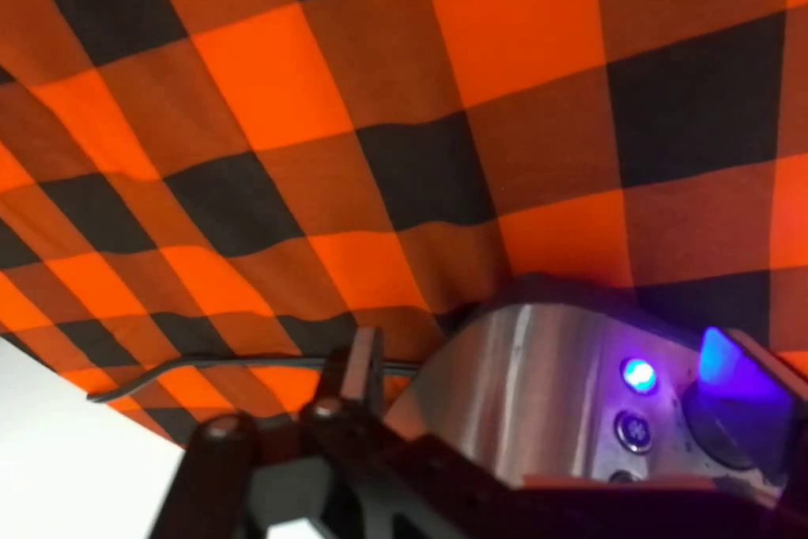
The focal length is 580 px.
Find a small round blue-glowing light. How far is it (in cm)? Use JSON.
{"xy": [639, 376], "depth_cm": 16.2}
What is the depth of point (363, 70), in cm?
16.4
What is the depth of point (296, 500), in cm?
11.3
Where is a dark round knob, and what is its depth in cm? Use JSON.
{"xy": [706, 433], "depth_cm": 15.3}
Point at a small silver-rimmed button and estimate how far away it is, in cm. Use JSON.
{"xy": [635, 431], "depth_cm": 15.2}
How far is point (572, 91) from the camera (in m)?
0.153
